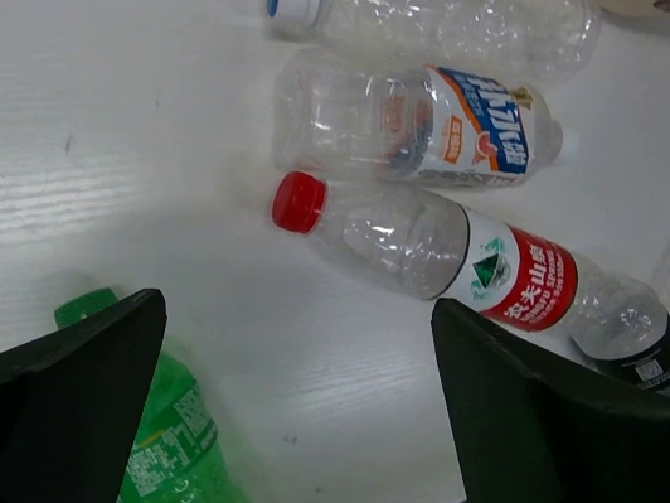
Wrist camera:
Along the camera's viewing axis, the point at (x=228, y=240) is 282 mm out.
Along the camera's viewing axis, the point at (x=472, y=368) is 111 mm out.
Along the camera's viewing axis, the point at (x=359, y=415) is 323 mm out.
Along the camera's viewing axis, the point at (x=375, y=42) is 313 mm out.
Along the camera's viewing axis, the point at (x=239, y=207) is 284 mm out.
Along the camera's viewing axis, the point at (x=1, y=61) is 232 mm out.
